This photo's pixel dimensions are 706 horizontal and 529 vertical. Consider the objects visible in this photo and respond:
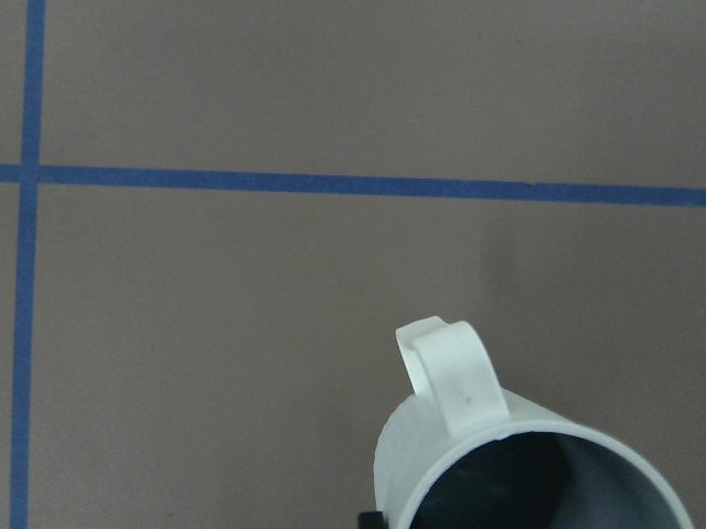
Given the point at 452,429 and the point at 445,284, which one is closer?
the point at 452,429

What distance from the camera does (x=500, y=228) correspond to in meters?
0.270

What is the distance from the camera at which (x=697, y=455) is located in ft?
0.886

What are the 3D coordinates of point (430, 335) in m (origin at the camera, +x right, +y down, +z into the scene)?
(0.027, 0.024, 0.181)

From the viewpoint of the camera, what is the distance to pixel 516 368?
271 millimetres

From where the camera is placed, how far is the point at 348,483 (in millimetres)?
274

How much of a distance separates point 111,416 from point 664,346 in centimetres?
29.6

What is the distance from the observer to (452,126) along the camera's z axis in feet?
0.885

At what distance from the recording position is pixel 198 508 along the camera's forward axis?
0.276m

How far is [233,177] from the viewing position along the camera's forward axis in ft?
0.893

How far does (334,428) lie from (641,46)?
25.8cm

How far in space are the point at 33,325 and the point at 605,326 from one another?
0.305 m

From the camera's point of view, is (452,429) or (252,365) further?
(252,365)

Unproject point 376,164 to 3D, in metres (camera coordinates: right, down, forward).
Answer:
(0.012, -0.054, 0.271)

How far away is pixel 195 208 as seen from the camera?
0.273 meters

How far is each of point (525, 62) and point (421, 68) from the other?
0.178 ft

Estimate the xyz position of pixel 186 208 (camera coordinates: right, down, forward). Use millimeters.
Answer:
(-89, -31, 273)

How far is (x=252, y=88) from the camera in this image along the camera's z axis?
0.271 metres

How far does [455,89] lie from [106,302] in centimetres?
21.7

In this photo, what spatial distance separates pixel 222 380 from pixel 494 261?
0.518 ft
